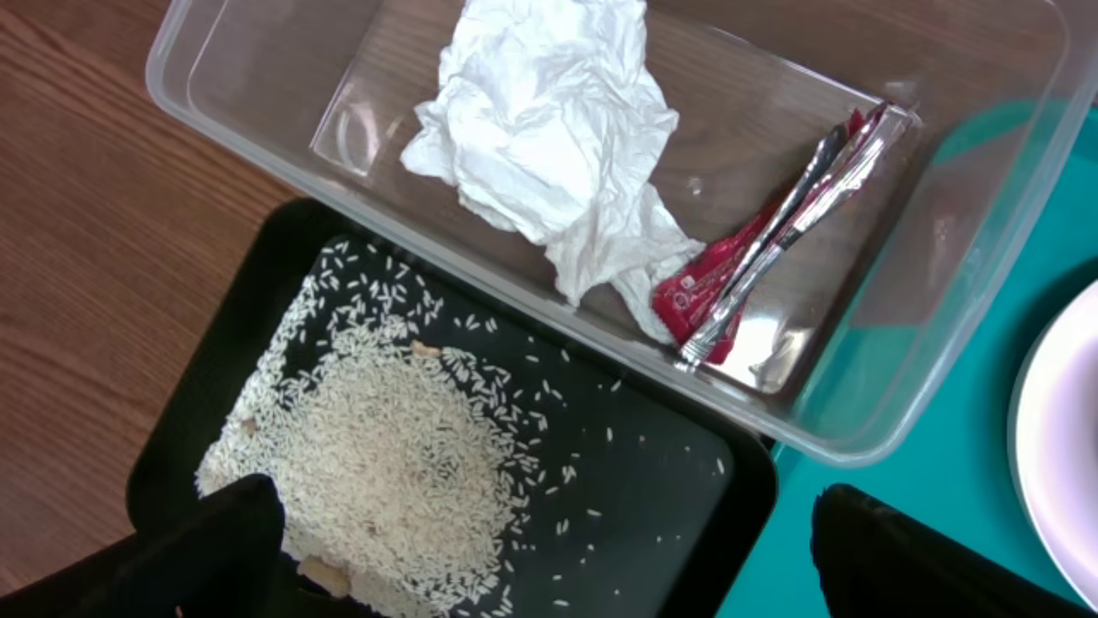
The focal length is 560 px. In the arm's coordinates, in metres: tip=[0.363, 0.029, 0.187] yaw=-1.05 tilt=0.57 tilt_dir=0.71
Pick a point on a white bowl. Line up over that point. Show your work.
White bowl: pixel (1054, 411)
Going straight down, the gripper lands at: (592, 414)
Offset right in the image: about 0.206 m
Offset up in the image: about 0.007 m
Image right, in the arm's axes = (cos(yaw), sin(yaw)) = (cos(-1.05), sin(-1.05)) = (0.498, -0.867)
Image up, in the arm's axes = (-sin(yaw), cos(yaw)) = (0.867, 0.498)
Move = offset right * image right + offset up * image up = 0.206 * (0.498, -0.867) + 0.007 * (0.867, 0.498) = (0.109, -0.175) m
Goal = tip + move = (0.363, 0.029) + (0.109, -0.175) = (0.472, -0.146) m
Length of the move = sqrt(0.109^2 + (-0.175)^2) = 0.206 m
Lined up before moving (within 0.02 m)? 0.206 >= 0.02, so no
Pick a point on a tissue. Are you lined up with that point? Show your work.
Tissue: pixel (546, 121)
Going straight down, the gripper lands at: (592, 414)
Offset right in the image: about -0.021 m
Offset up in the image: about 0.141 m
Image right, in the arm's axes = (cos(yaw), sin(yaw)) = (cos(-1.05), sin(-1.05)) = (0.498, -0.867)
Image up, in the arm's axes = (-sin(yaw), cos(yaw)) = (0.867, 0.498)
Move = offset right * image right + offset up * image up = -0.021 * (0.498, -0.867) + 0.141 * (0.867, 0.498) = (0.112, 0.088) m
Goal = tip + move = (0.363, 0.029) + (0.112, 0.088) = (0.475, 0.117) m
Length of the move = sqrt(0.112^2 + 0.088^2) = 0.142 m
Lined up (within 0.02 m)? 0.142 >= 0.02, so no
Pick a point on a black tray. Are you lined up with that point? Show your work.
Black tray: pixel (654, 486)
Going straight down, the gripper lands at: (592, 414)
Offset right in the image: about 0.032 m
Offset up in the image: about -0.035 m
Image right, in the arm's axes = (cos(yaw), sin(yaw)) = (cos(-1.05), sin(-1.05)) = (0.498, -0.867)
Image up, in the arm's axes = (-sin(yaw), cos(yaw)) = (0.867, 0.498)
Move = offset right * image right + offset up * image up = 0.032 * (0.498, -0.867) + (-0.035) * (0.867, 0.498) = (-0.014, -0.045) m
Goal = tip + move = (0.363, 0.029) + (-0.014, -0.045) = (0.349, -0.016) m
Length of the move = sqrt((-0.014)^2 + (-0.045)^2) = 0.047 m
Lined up (within 0.02 m)? 0.047 >= 0.02, so no
